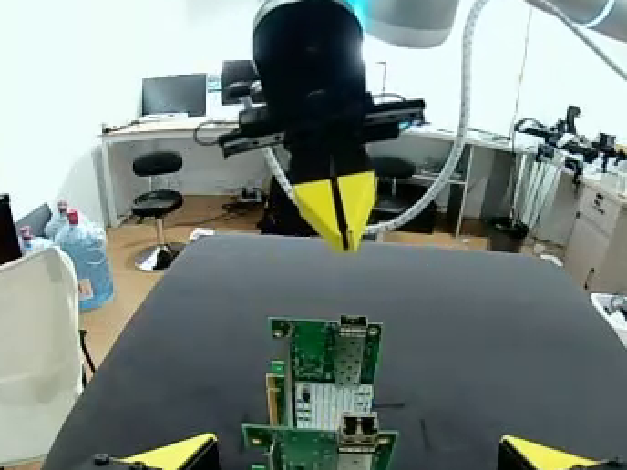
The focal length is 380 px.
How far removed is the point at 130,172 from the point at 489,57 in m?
2.917

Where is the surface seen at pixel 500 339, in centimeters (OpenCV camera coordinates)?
(23.2, 12.5, 42.4)

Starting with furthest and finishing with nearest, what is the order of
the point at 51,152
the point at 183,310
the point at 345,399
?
the point at 51,152 → the point at 183,310 → the point at 345,399

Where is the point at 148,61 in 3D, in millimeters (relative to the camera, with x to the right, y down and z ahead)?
(-1416, -1527, 2829)

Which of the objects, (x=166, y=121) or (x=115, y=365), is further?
(x=166, y=121)

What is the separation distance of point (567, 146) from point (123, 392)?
7.521 feet

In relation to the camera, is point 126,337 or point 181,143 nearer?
point 126,337

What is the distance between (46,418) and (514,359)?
1.077 meters

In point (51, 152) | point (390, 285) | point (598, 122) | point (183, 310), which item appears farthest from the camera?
point (598, 122)

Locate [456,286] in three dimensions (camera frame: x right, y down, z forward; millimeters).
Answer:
(213, 74, 541)

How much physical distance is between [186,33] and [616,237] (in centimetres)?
326.6

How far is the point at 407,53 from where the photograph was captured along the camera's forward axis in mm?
2581

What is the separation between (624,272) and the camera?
4.996 ft

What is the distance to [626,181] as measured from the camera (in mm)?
1479

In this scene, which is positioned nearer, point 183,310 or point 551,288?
point 183,310

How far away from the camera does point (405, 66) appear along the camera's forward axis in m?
2.621

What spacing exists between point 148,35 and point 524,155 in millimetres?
3095

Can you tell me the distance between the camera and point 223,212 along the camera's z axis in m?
3.005

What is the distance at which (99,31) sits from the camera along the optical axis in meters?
2.155

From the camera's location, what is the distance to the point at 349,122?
23.9cm

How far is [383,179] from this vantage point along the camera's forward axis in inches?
91.81

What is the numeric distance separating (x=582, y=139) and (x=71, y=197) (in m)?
3.159

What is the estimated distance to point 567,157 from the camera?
73.21 inches
